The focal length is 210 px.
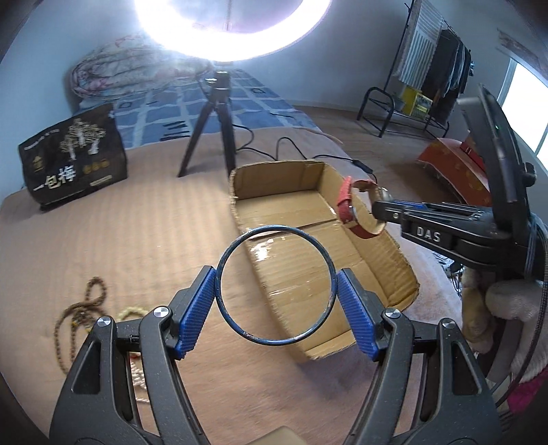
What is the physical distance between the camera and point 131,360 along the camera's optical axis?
0.15 meters

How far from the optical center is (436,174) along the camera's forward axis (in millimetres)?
1234

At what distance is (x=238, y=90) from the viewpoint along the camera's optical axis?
0.81 meters

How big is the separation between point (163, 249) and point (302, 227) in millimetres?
204

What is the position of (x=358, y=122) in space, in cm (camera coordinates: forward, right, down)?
(167.2, 75.6, -84.9)

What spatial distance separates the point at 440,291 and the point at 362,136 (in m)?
1.45

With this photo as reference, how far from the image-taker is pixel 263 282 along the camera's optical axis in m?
0.19

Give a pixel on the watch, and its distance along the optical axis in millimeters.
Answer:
(346,205), 184 millimeters

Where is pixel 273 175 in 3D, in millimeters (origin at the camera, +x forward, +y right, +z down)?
(328, -3, -63)

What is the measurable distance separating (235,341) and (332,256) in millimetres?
173

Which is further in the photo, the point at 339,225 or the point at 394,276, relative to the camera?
the point at 339,225

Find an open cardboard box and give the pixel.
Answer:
[401, 261]

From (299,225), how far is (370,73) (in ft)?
6.87

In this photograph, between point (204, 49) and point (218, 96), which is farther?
point (218, 96)

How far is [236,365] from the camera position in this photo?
179 millimetres

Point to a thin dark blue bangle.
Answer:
(270, 342)

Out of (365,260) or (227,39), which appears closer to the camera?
(227,39)

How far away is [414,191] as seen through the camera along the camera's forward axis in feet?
3.57

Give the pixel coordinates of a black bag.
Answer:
[71, 154]

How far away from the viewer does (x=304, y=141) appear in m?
0.51

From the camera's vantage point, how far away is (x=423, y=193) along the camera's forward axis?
1.09m
